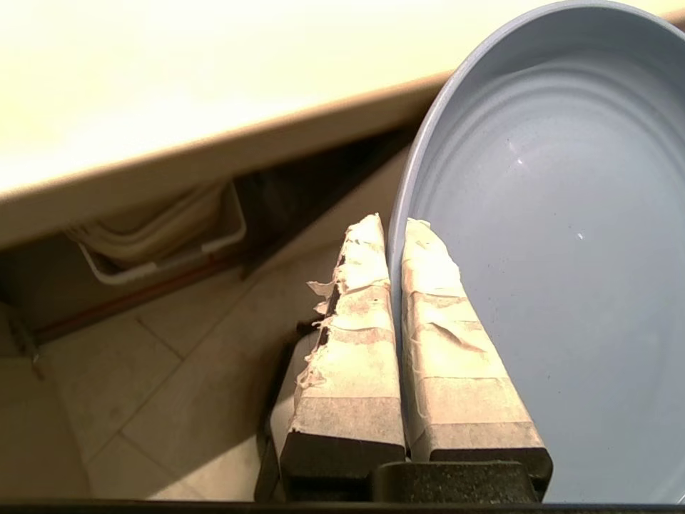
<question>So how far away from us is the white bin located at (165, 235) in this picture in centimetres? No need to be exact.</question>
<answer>70</answer>
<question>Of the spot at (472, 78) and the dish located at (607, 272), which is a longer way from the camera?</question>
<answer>dish located at (607, 272)</answer>
